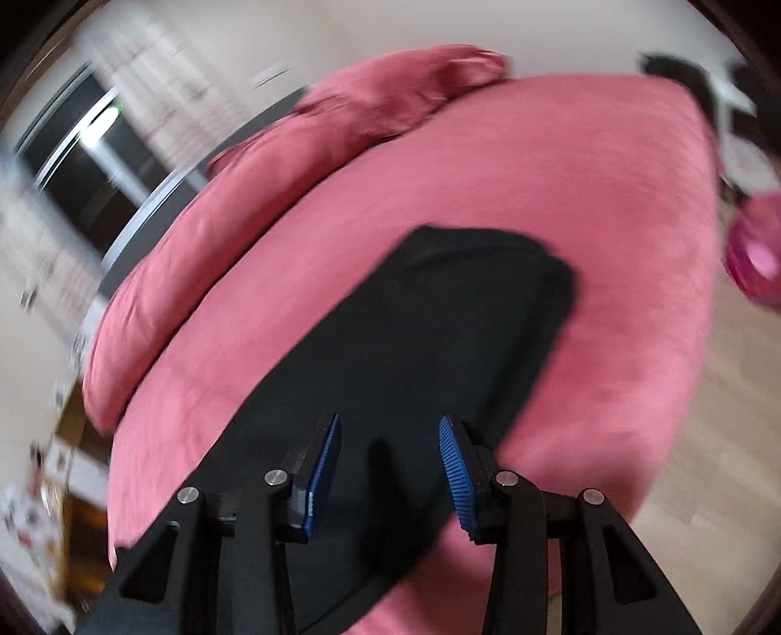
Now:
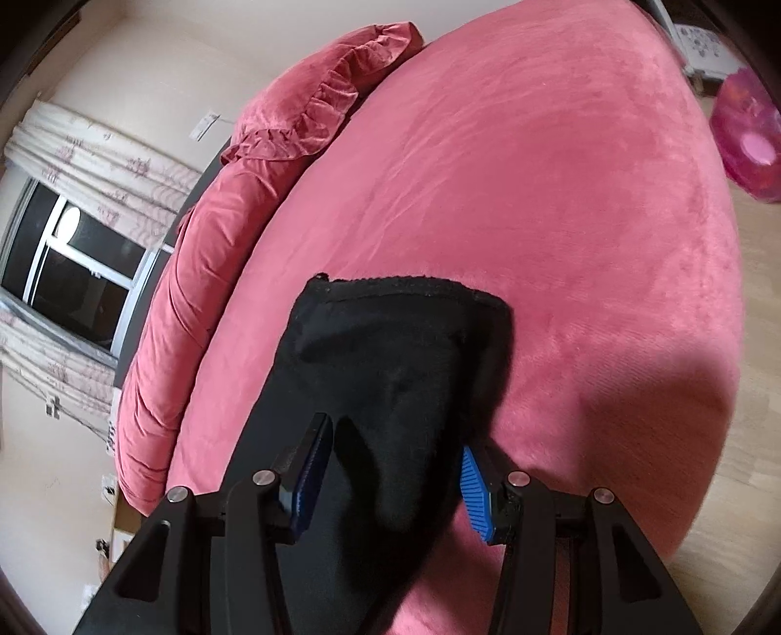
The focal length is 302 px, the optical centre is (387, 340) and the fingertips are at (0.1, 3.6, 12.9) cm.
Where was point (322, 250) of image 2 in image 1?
[409, 212]
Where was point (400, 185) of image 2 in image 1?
[489, 188]
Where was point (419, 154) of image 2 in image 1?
[505, 171]
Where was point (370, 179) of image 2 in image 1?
[458, 174]
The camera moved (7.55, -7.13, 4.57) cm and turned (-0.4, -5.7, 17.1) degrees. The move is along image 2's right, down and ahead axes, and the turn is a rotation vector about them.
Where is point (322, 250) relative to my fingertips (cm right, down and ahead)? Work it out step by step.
In image 1: (409, 212)
Lens distortion: small
Without the rotation = (409, 212) rotated by (0.4, 5.7, -17.1) degrees = (400, 203)
Parallax in x = 400 − 322 = 78 px
Pixels from centre = 400 − 387 = 13 px
Depth = (focal length × move right − pixels from centre × move ahead) / parallax = (302 × 7.55 − 13 × 4.57) / 78 = (2280.1 − 59.41) / 78 = 2220.69 / 78 = 28.5 cm
Right of the camera ≈ -6.4 cm
Down from the camera ≈ -8.9 cm
Offset = (right, down, depth) − fingertips = (-6.4, -8.9, 28.5) − (0.1, 3.6, 12.9) = (-6.5, -12.5, 15.6) cm
Between the fingers? no
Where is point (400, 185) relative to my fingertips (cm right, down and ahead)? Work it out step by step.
In image 1: (489, 188)
Lens distortion: too large to triangulate
Depth ≈ 23.6 cm
Right of the camera ≈ 1.2 cm
Down from the camera ≈ -13.4 cm
Offset = (right, down, depth) − fingertips = (1.2, -13.4, 23.6) − (0.1, 3.6, 12.9) = (1.1, -17.0, 10.7) cm
Between the fingers? no
